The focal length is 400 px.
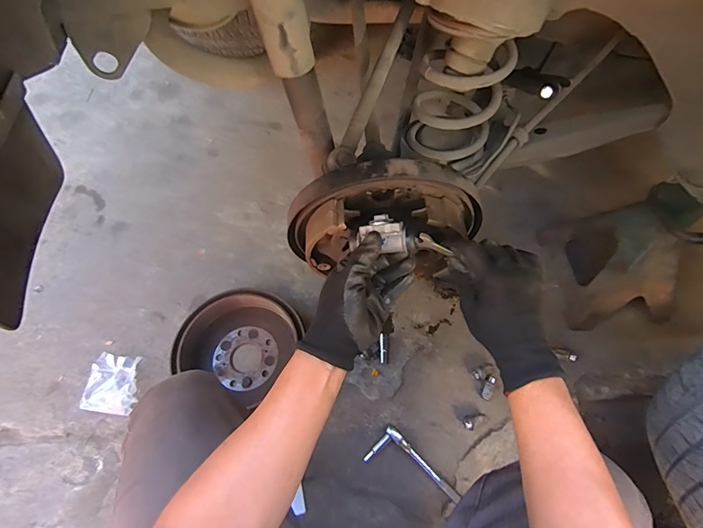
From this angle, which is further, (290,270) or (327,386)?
(290,270)

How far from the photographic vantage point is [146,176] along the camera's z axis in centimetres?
111.5

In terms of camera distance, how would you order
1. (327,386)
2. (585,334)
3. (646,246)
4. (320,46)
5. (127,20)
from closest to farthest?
(327,386), (127,20), (646,246), (585,334), (320,46)

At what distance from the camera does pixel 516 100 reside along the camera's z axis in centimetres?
68.8

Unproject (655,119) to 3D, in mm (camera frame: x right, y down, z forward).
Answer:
(463, -220, 617)

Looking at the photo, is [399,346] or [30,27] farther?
[399,346]

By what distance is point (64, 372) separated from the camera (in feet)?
2.864

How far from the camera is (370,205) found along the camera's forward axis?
20.43 inches

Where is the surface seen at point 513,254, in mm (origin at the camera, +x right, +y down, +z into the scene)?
(181, -11, 451)

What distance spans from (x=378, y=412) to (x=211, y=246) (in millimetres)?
568

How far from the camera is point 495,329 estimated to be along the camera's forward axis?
418mm

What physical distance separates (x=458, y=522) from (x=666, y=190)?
651 millimetres

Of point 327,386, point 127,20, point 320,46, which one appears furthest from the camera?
point 320,46

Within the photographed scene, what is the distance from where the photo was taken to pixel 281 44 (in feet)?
1.500

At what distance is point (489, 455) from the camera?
77.0 cm

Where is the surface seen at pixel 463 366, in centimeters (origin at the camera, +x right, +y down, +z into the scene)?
(24.0, 22.0, 86.4)

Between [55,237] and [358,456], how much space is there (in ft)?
3.021

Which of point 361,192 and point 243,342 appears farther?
point 243,342

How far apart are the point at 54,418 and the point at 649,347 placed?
1260 mm

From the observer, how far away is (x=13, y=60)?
437mm

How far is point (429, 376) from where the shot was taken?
0.852 meters

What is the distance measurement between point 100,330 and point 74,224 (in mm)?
320

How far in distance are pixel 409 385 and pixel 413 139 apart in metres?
0.487
